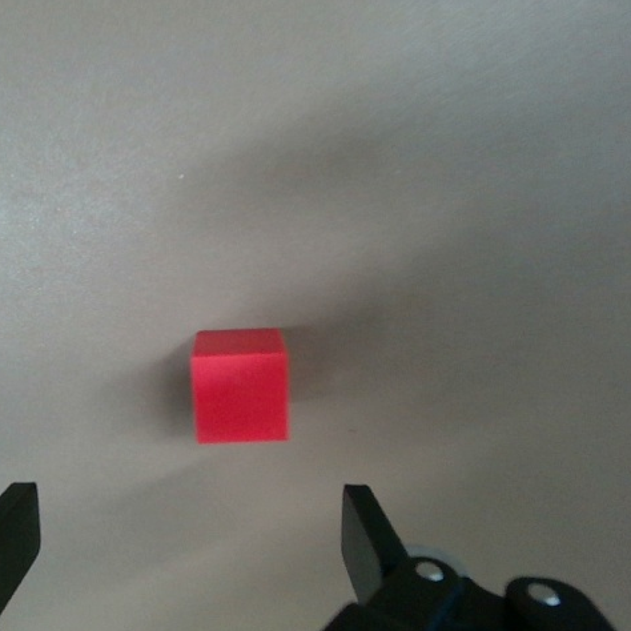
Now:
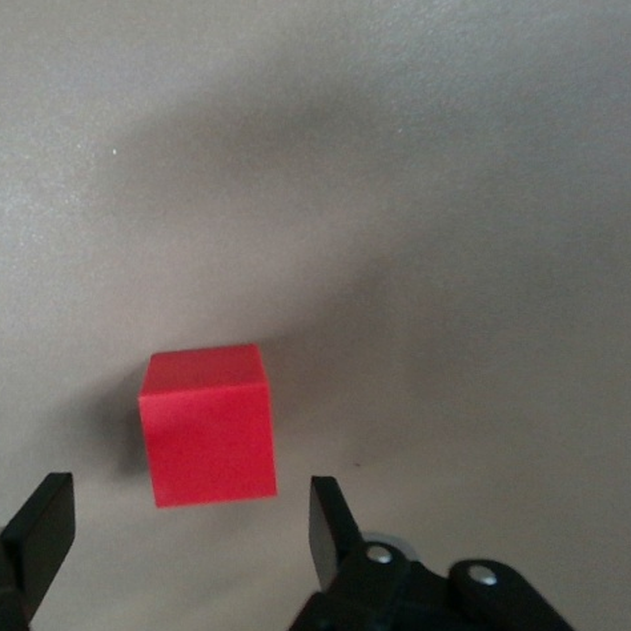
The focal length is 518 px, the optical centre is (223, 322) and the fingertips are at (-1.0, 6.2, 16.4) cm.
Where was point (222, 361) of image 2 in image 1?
[252, 337]
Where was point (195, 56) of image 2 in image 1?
[246, 110]
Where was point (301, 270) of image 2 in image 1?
[317, 273]
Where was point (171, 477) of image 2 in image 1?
[211, 420]
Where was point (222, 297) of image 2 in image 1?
[255, 290]
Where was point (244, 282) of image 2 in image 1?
[272, 280]
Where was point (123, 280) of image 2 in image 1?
[179, 272]
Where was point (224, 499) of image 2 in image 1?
[249, 440]
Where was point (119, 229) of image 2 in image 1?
[180, 234]
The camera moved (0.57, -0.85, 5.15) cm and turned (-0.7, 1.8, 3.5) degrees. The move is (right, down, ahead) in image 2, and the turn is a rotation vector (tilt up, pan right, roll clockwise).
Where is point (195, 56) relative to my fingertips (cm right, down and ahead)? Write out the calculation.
Match in image 1: (246, 110)
Lens distortion: small
Corrected for the turn = (246, 110) rotated by (0.7, -1.8, -3.5) degrees = (217, 102)
Shift in y = 102 - 56 = 46 px
Pixels from centre = 102 - 322 = -220 px
Depth = (focal length * move down - pixels from centre * move ahead) / shift = (518 * (-0.85) - (-220) * 5.15) / 46 = (-440.3 - (-1133)) / 46 = 692.7 / 46 = 15.1 cm
Right of the camera = (x - centre x) * depth / focal length = (195 - 223) * 15.1 / 518 = -0.8 cm
Down from the camera = (y - centre y) * depth / focal length = (56 - 322) * 15.1 / 518 = -7.8 cm
Offset = (right, down, depth) - fingertips = (-0.8, -7.8, 15.1) - (-1.0, 6.2, 16.4) = (0.2, -14.0, -1.3) cm
Would closing now pinch that exact spot? no
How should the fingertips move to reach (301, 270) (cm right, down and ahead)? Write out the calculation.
Match in image 1: (317, 273)
Lens distortion: small
Corrected for the turn = (317, 273) rotated by (0.7, -1.8, -3.5) degrees = (297, 262)
Shift in y = 262 - 270 = -8 px, too small to triangulate
Depth by eye: about 16.8 cm
Right of the camera = (x - centre x) * depth / focal length = (301 - 223) * 16.8 / 518 = 2.5 cm
Down from the camera = (y - centre y) * depth / focal length = (270 - 322) * 16.8 / 518 = -1.7 cm
Offset = (right, down, depth) - fingertips = (2.5, -1.7, 16.8) - (-1.0, 6.2, 16.4) = (3.5, -7.9, 0.4) cm
Would closing now pinch that exact spot? no
